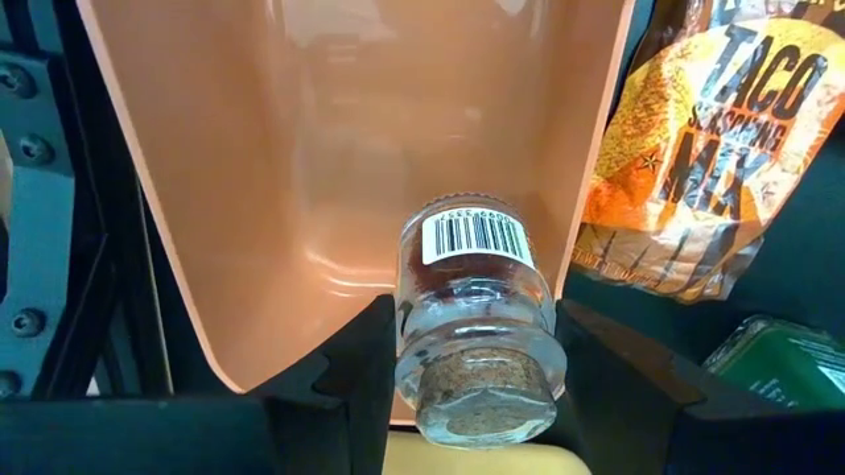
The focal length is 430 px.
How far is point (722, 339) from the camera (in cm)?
19.7
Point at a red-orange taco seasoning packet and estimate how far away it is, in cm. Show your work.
Location: (732, 103)
Edge pixels: (621, 100), (804, 171)
Size in the image = √((804 − 621)² + (171 − 100)²) = 196 px
Actual size ≈ 6.4 cm
Depth = focal length × actual size ÷ size in the image = 430 × 6.4 ÷ 196 = 14.0 cm
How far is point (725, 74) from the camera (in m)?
0.12
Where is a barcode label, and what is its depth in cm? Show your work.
Location: (465, 230)
Edge pixels: (422, 235), (525, 238)
Size in the image = √((525 − 422)² + (238 − 235)²) = 103 px
Actual size ≈ 2.6 cm
Depth = focal length × actual size ÷ size in the image = 430 × 2.6 ÷ 103 = 10.9 cm
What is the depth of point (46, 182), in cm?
12.7
